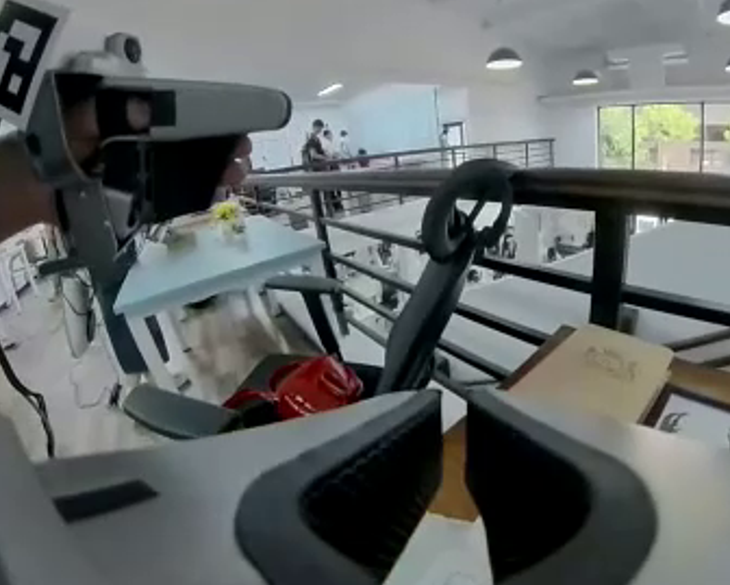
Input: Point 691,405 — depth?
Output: Looks like 28.7 centimeters.
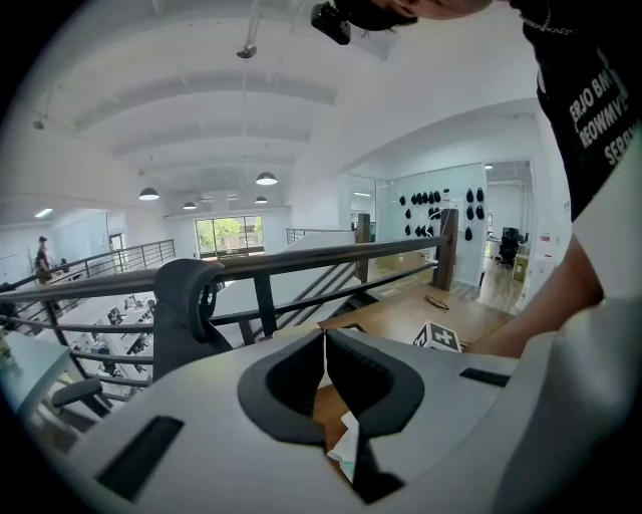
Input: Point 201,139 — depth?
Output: Looks like 254.4 centimeters.
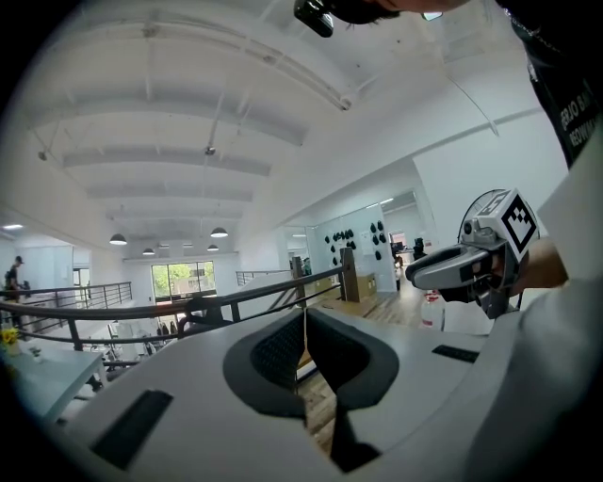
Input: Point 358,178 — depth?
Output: Looks like 179.2 centimeters.
